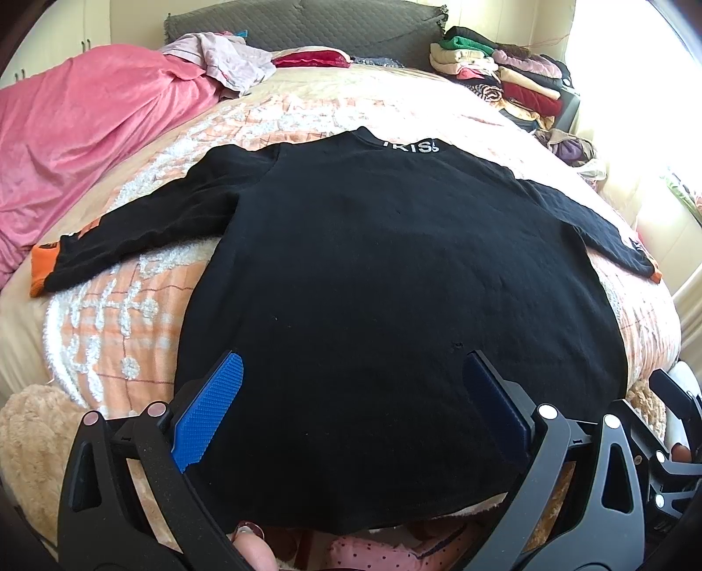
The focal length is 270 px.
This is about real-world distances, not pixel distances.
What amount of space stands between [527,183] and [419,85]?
0.89 metres

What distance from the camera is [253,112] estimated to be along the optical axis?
1.489ft

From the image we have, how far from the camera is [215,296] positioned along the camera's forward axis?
16.9cm

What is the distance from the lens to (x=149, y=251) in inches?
7.95

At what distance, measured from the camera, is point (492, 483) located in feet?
0.41

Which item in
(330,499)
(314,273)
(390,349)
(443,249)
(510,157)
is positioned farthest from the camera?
(510,157)

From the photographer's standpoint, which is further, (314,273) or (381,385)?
(314,273)

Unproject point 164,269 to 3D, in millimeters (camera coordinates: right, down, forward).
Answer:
(-158, -9, 191)

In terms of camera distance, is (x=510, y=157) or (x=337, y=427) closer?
(x=337, y=427)

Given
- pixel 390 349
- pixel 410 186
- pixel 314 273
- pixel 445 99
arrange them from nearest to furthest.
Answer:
pixel 390 349 < pixel 314 273 < pixel 410 186 < pixel 445 99

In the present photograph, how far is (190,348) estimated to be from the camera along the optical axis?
148 millimetres

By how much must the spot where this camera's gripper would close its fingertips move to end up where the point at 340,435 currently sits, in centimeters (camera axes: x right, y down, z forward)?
(-0.6, 5.6, 0.9)

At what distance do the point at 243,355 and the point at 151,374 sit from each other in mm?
79

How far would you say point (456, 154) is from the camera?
0.36 m

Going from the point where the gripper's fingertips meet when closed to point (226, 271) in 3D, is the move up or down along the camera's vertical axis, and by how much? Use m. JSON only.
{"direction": "up", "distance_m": 0.041}

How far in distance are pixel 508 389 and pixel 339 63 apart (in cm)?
161.0

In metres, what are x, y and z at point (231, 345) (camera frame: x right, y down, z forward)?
(-0.076, 0.041, 0.156)

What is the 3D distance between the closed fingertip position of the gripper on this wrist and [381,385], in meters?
0.04

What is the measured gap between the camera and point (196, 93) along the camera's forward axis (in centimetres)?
51.7

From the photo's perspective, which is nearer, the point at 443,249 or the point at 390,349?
the point at 390,349

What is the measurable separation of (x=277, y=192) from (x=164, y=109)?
1.683 feet

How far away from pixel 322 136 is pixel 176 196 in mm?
238

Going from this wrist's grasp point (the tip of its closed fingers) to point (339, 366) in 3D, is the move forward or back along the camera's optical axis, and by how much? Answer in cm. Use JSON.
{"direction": "forward", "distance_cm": 3.0}

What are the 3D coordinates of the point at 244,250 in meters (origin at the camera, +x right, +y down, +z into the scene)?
(-0.081, -0.023, 0.195)

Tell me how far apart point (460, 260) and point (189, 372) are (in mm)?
222

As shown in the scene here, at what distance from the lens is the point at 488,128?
22.81 inches

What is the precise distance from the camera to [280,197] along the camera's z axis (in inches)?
9.64
